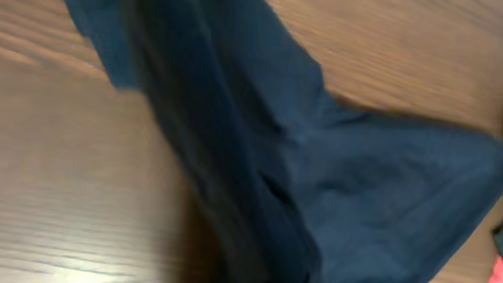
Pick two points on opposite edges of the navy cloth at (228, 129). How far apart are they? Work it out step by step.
Physical size ≈ 48.3 cm
Edges: (92, 40), (439, 268)
Size in pixels = √((439 - 92)² + (268 - 40)²) = 415 px
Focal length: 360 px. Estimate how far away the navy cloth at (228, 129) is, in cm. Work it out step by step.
Depth = focal length · physical size / size in pixels = 360 · 48.3 / 415 = 41.9 cm
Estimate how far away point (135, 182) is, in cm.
34.2
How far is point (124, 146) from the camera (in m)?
0.338
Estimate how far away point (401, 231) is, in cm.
46.4
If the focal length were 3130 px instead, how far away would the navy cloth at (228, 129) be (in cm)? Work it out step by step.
Depth = focal length · physical size / size in pixels = 3130 · 48.3 / 415 = 364.3 cm
